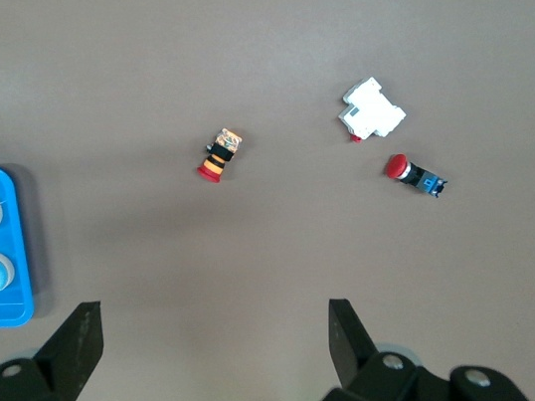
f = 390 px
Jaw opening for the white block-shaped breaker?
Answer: 8.1 centimetres.
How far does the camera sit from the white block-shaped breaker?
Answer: 53.3 centimetres.
